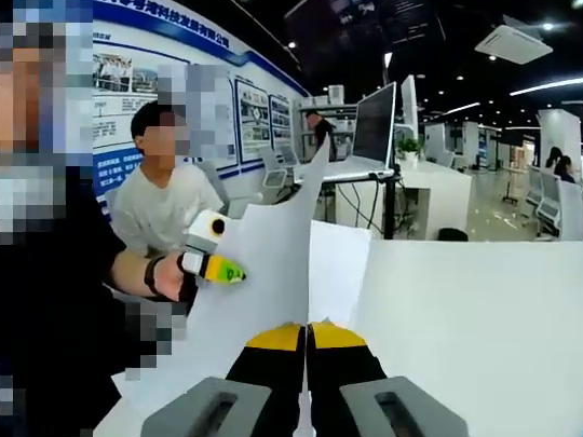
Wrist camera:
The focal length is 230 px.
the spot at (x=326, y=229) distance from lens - 20.3 centimeters
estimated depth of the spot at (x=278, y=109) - 355.7 centimeters
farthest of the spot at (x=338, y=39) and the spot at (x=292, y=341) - The spot at (x=338, y=39)
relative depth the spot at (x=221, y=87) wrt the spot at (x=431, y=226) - 38.6 centimeters
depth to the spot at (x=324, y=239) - 20.0 centimeters
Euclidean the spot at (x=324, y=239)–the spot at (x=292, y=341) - 12.4 centimeters
